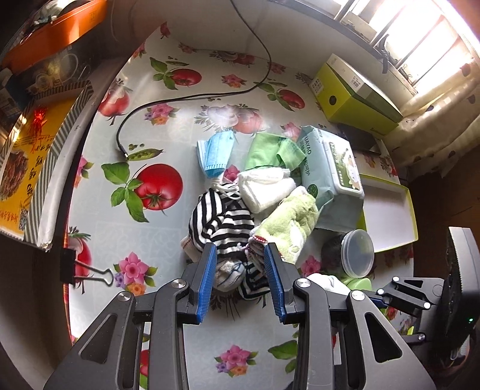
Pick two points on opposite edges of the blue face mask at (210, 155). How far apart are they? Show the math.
Actual size ≈ 4.4 cm
Edges: (198, 159), (231, 151)
Apparent size = √((231 − 198)² + (159 − 151)²) = 34 px
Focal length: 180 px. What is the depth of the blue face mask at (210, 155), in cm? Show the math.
Distance from the camera = focal length × actual size ÷ apparent size = 180 × 4.4 ÷ 34 = 23.3 cm
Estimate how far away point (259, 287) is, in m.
0.200
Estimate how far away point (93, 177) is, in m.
0.203
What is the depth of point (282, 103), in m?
0.357
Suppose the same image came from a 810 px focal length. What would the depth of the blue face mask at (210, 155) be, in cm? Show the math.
Distance from the camera = focal length × actual size ÷ apparent size = 810 × 4.4 ÷ 34 = 104.8 cm
